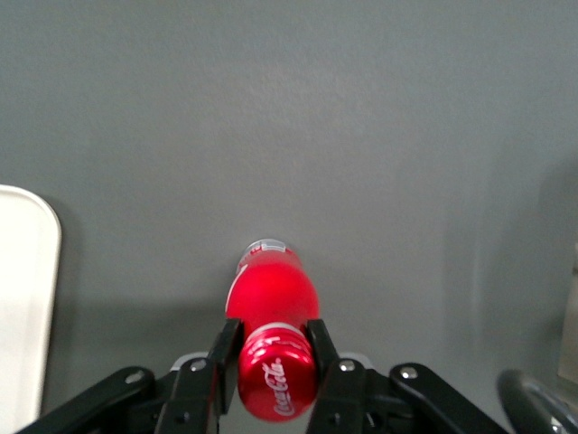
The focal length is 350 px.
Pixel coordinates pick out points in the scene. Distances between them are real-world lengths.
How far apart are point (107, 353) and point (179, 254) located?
9.7cm

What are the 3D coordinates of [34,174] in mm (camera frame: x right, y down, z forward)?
(-193, -33, 258)

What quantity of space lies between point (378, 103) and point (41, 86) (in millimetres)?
265

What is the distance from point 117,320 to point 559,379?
428 mm

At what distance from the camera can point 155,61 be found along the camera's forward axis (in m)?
0.268

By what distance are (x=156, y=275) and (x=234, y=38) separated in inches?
7.85

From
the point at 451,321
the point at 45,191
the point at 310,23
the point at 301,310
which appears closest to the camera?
the point at 301,310

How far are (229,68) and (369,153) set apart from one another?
13.6cm

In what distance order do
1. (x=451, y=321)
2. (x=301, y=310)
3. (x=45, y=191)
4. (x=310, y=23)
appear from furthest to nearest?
(x=451, y=321) → (x=310, y=23) → (x=45, y=191) → (x=301, y=310)

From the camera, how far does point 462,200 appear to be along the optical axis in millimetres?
321

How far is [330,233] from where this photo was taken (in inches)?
11.81

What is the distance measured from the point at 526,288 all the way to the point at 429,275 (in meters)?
0.107

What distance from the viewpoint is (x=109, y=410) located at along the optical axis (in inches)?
3.65

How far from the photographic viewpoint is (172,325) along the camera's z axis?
281 mm

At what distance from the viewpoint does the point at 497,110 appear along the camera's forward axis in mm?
322

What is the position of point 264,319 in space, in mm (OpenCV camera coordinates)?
(-12, 43, 145)

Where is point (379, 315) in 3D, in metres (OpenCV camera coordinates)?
(0.078, 0.088, 0.313)

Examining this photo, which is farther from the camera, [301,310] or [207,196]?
[207,196]

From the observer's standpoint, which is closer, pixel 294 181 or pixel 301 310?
pixel 301 310

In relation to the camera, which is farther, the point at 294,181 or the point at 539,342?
the point at 539,342

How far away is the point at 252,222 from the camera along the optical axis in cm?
28.8

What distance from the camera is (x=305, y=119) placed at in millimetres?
291

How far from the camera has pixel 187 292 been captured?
0.282 m
